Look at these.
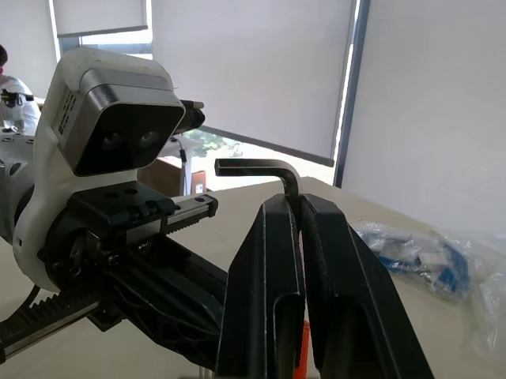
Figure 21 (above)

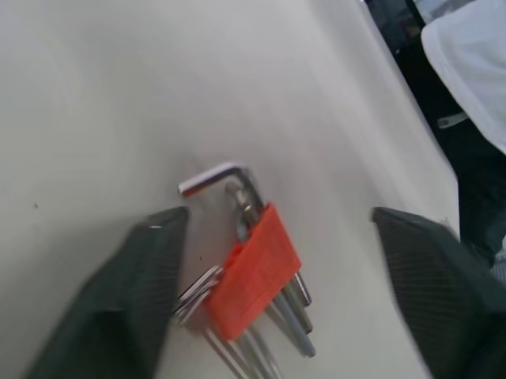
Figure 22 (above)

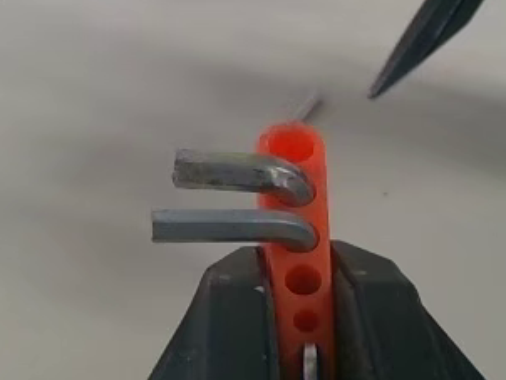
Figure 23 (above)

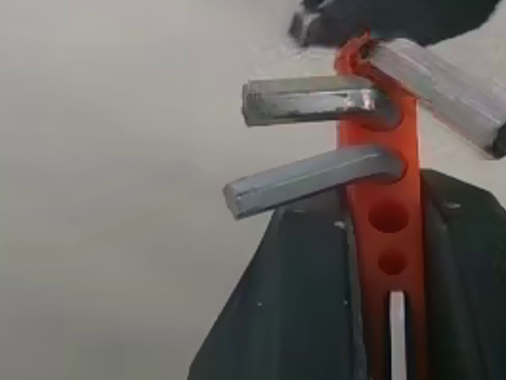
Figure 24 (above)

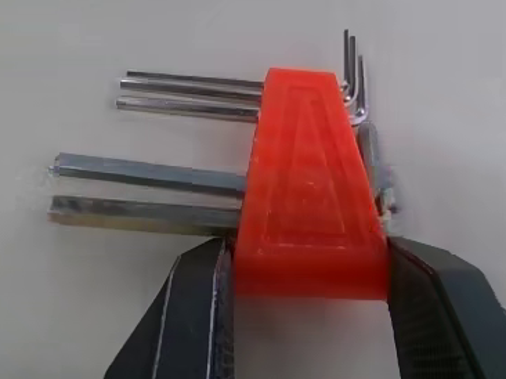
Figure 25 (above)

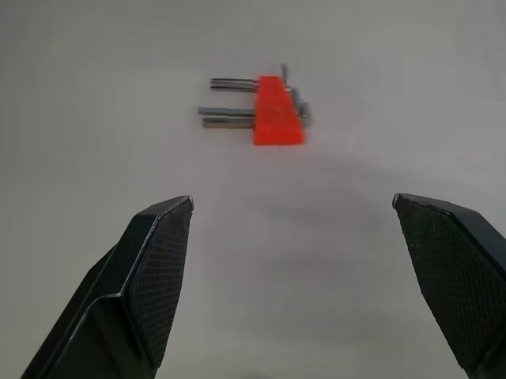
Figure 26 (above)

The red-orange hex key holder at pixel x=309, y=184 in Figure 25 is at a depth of 9.9 cm.
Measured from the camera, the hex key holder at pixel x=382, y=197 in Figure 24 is 8.3 cm away.
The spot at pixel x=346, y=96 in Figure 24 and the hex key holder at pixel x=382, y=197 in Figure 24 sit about 1.2 cm from each other.
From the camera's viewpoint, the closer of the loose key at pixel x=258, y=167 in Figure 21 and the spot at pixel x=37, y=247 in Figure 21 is the loose key at pixel x=258, y=167 in Figure 21.
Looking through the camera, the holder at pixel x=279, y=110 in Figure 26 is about 19.9 cm away.
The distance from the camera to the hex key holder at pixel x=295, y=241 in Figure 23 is 8.1 cm.
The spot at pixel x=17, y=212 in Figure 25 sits 10.6 cm from the camera.
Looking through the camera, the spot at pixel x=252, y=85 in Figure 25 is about 13.4 cm away.
